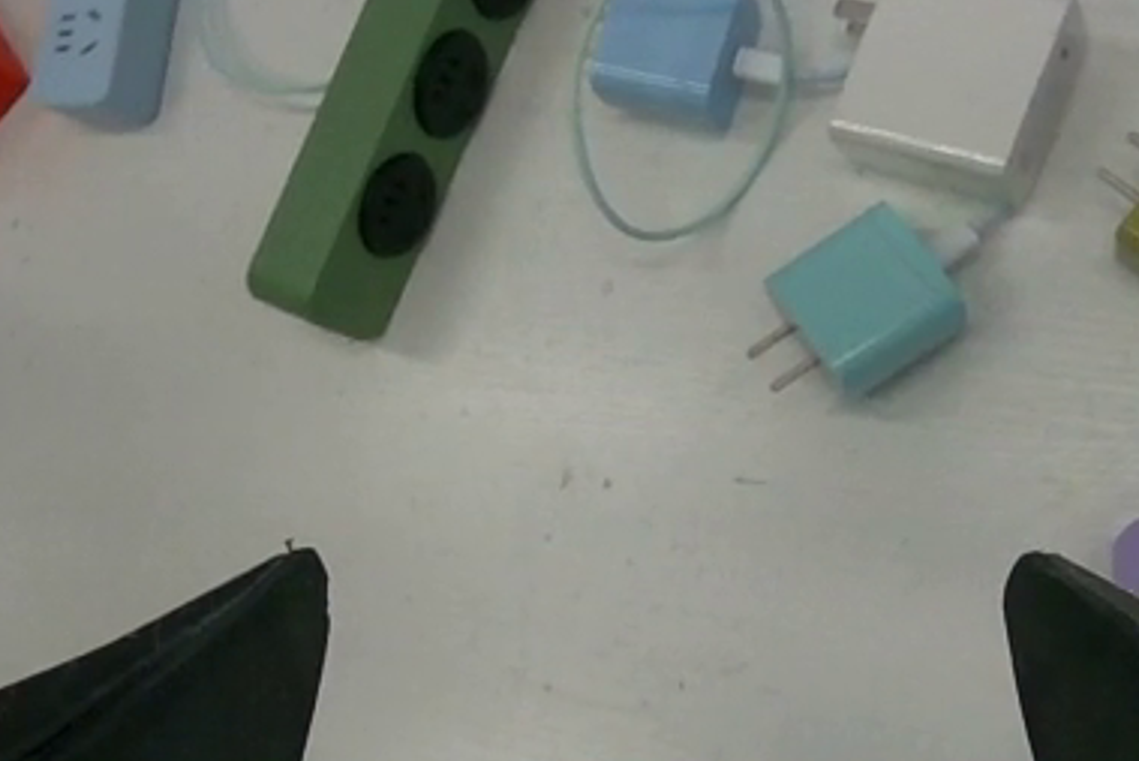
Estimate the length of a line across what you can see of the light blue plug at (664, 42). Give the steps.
True size: about 4.4 cm
Edges: (604, 24), (734, 64)
Size in the image = sqrt((734 - 604)^2 + (64 - 24)^2) = 136 px
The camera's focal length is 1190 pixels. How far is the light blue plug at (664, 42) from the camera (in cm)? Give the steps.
Depth = focal length * true size / size in the image = 1190 * 4.4 / 136 = 38.5 cm
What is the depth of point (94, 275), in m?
0.48
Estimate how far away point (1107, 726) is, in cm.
11.7
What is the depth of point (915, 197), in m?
0.36
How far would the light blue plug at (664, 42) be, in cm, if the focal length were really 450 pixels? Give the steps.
Depth = focal length * true size / size in the image = 450 * 4.4 / 136 = 14.6 cm
